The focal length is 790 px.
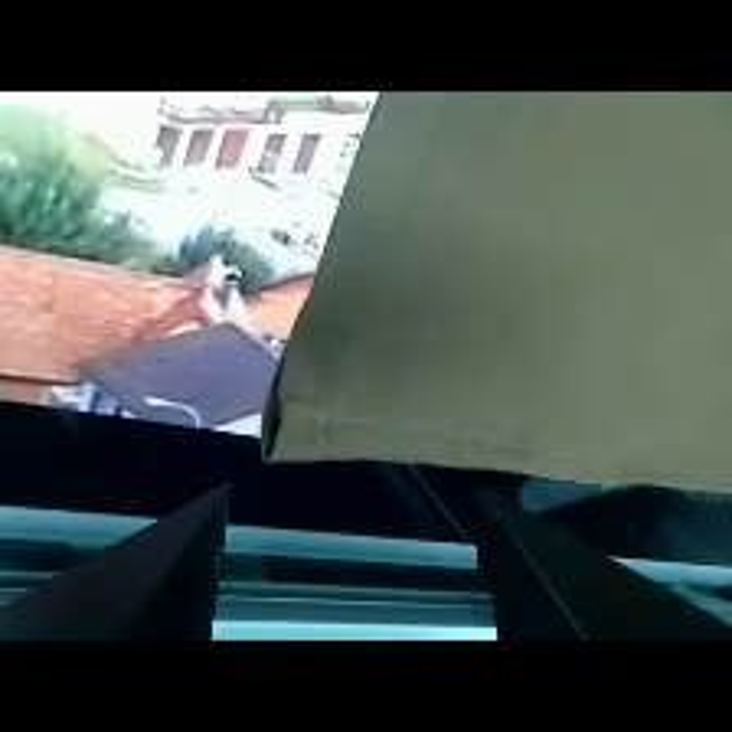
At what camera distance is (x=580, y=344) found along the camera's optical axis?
1.007ft

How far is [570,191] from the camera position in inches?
10.87

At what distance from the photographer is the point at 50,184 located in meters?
0.22

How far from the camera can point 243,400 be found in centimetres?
27.4

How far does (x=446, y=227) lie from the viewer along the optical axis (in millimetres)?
267

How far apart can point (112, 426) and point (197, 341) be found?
0.04m

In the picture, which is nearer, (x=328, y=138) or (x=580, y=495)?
(x=328, y=138)

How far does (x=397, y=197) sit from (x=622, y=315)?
11.1 centimetres

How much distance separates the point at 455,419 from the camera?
0.992 ft

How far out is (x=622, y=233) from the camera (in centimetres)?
29.1

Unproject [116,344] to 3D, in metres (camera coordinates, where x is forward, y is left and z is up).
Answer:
(0.252, 0.073, 0.012)

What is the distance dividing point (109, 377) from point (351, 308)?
8.3 centimetres

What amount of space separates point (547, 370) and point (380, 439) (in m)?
0.07

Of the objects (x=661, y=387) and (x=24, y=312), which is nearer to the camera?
(x=24, y=312)

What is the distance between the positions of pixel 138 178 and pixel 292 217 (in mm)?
49

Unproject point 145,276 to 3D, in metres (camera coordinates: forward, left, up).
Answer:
(0.246, 0.061, 0.033)

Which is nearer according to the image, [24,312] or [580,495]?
[24,312]

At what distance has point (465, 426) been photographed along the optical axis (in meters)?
0.30

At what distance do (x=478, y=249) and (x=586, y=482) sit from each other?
0.13 m

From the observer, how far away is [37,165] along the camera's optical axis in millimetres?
220

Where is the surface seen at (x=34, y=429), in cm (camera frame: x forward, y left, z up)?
(26.1, 10.2, -1.6)
